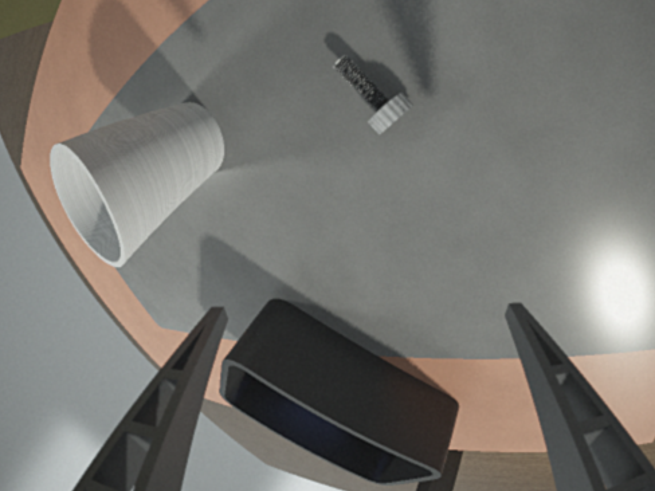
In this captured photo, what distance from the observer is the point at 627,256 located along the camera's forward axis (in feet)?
0.390

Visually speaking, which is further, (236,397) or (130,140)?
(236,397)

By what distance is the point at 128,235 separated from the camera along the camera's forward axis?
0.453 feet

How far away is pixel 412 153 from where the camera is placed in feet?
0.481

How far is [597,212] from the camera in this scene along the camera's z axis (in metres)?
0.117

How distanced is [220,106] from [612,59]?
0.193 metres

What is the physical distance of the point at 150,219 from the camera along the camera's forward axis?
15.2cm

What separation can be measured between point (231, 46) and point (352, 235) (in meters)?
0.124

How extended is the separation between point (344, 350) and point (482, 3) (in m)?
0.230

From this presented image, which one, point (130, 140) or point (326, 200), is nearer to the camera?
point (130, 140)

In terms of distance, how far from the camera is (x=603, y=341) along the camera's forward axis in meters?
0.150

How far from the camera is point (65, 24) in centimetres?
19.7

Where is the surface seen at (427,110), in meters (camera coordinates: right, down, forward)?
(0.041, -0.057, 0.132)

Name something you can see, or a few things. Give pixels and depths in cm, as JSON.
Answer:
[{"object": "cup", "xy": [134, 175], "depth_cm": 13.6}, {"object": "bolt", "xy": [373, 95], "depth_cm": 12.7}, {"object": "bin", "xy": [338, 397], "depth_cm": 21.8}]

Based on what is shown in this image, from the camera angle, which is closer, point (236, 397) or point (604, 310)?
point (604, 310)

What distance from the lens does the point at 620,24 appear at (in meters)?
0.072

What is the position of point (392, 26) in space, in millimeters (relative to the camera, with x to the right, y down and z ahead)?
(24, -89, 117)

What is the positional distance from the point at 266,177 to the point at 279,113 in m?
0.042
